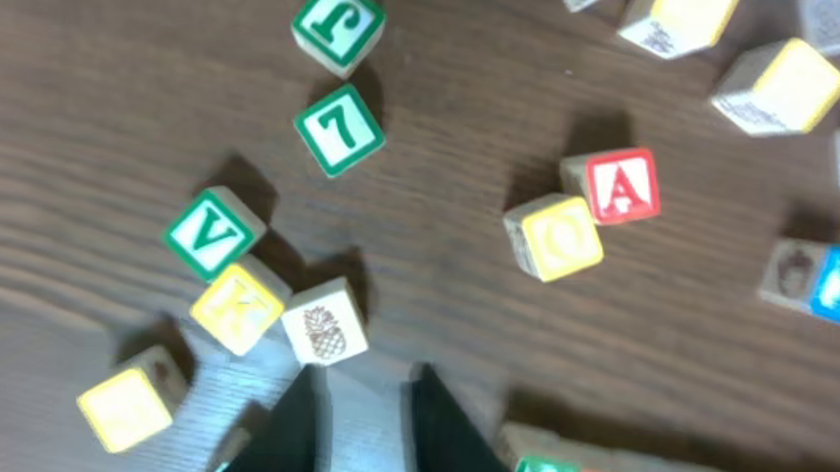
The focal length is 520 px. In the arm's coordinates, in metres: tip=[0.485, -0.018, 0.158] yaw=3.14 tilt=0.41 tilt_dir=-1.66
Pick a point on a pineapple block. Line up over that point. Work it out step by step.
Pineapple block: pixel (322, 320)
Spot straight below the gripper: (345, 264)
Offset right in the image ≈ -0.010 m
Offset up in the image ≈ -0.021 m
Image right, in the arm's axes = (cos(yaw), sin(yaw)) = (cos(3.14), sin(3.14)) = (-1.000, 0.002)
Image up, in the arm's axes = (-sin(yaw), cos(yaw)) = (-0.002, -1.000)
Move = offset right × image right + offset up × image up = -0.010 × (-1.000, 0.002) + (-0.021) × (-0.002, -1.000) = (0.010, 0.021) m
Goal = tip + move = (0.485, -0.018) + (0.010, 0.021) = (0.495, 0.003) m
Length of the move = √(0.010² + 0.021²) = 0.023 m
Lined up to begin with (within 0.02 m)? 0.023 ≥ 0.02, so no
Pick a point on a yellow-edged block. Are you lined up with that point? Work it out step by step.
Yellow-edged block: pixel (241, 303)
Spot straight below the gripper: (345, 264)
Offset right in the image ≈ -0.045 m
Offset up in the image ≈ -0.013 m
Image right, in the arm's axes = (cos(yaw), sin(yaw)) = (cos(3.14), sin(3.14)) = (-1.000, 0.002)
Image up, in the arm's axes = (-sin(yaw), cos(yaw)) = (-0.002, -1.000)
Move = offset right × image right + offset up × image up = -0.045 × (-1.000, 0.002) + (-0.013) × (-0.002, -1.000) = (0.045, 0.013) m
Goal = tip + move = (0.485, -0.018) + (0.045, 0.013) = (0.530, -0.005) m
Length of the move = √(0.045² + 0.013²) = 0.047 m
Lined up (within 0.02 m)? 0.047 ≥ 0.02, so no
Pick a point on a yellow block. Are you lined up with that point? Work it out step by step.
Yellow block: pixel (558, 227)
Spot straight below the gripper: (345, 264)
Offset right in the image ≈ 0.093 m
Offset up in the image ≈ 0.021 m
Image right, in the arm's axes = (cos(yaw), sin(yaw)) = (cos(3.14), sin(3.14)) = (-1.000, 0.002)
Image up, in the arm's axes = (-sin(yaw), cos(yaw)) = (-0.002, -1.000)
Move = offset right × image right + offset up × image up = 0.093 × (-1.000, 0.002) + 0.021 × (-0.002, -1.000) = (-0.093, -0.021) m
Goal = tip + move = (0.485, -0.018) + (-0.093, -0.021) = (0.392, -0.039) m
Length of the move = √((-0.093)² + (-0.021)²) = 0.095 m
Lined up (within 0.02 m)? 0.095 ≥ 0.02, so no
